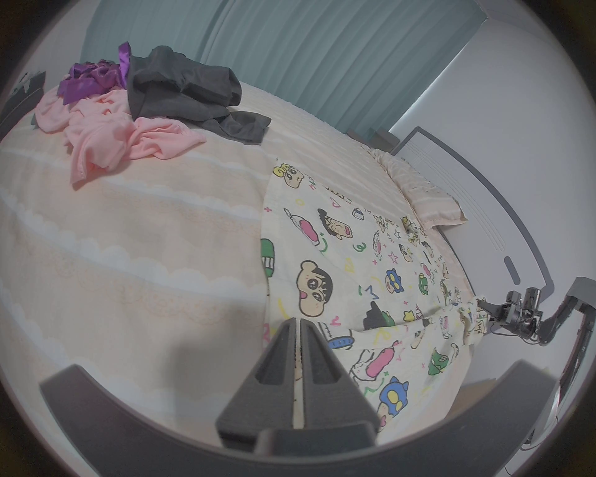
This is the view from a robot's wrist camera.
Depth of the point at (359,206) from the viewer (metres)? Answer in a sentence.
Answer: The point at (359,206) sits 0.289 m from the camera.
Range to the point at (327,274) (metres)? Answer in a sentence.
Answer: The point at (327,274) has a depth from the camera of 0.155 m.
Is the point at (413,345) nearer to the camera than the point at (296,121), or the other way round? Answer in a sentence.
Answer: In this photo, of the point at (296,121) and the point at (413,345), the one closer to the camera is the point at (413,345).
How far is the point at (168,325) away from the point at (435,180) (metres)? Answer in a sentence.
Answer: In the real scene, the point at (168,325) and the point at (435,180) are separated by 1.376 m, point to point.
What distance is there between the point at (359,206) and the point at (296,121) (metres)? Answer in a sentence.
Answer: Measured in 3D, the distance from the point at (359,206) to the point at (296,121) is 0.468 m.
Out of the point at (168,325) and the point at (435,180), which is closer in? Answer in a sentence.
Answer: From the camera's viewpoint, the closer of the point at (168,325) and the point at (435,180) is the point at (168,325).
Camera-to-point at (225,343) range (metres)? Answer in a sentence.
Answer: The depth at the point at (225,343) is 0.087 m.
